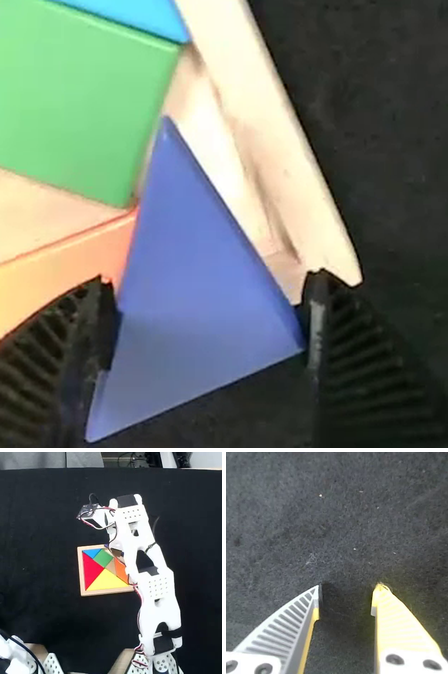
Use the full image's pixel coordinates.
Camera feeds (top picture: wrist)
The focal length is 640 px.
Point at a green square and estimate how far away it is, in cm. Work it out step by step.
Location: (68, 92)
Endpoints: (32, 178), (88, 13)
Apparent size = sqrt((88 - 32)^2 + (178 - 13)^2) = 174 px
Physical size: about 3.5 cm
Distance = focal length * physical size / apparent size = 640 * 3.5 / 174 = 12.9 cm
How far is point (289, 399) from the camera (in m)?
0.167
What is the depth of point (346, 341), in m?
0.107
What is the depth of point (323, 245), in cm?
13.5
